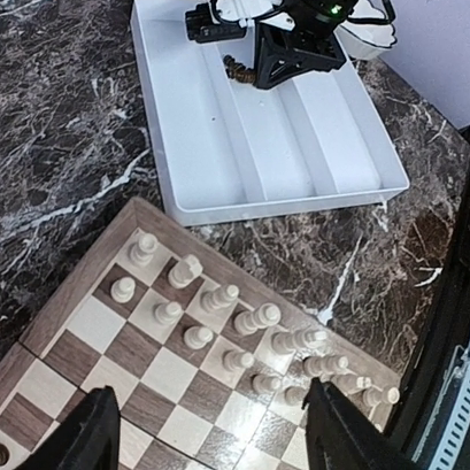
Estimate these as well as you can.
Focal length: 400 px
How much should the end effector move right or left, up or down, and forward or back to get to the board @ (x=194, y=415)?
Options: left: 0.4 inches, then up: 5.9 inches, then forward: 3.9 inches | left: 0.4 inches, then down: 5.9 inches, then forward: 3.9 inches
left: 0.4 inches, then down: 5.9 inches, then forward: 3.9 inches
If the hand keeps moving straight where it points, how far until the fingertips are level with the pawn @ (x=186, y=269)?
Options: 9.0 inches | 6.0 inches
6.0 inches
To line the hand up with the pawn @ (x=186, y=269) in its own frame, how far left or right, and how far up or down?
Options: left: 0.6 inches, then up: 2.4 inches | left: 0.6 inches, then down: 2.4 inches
left: 0.6 inches, then down: 2.4 inches
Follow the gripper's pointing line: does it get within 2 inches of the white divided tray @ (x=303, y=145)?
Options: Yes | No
No
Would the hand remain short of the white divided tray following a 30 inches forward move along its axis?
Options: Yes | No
No
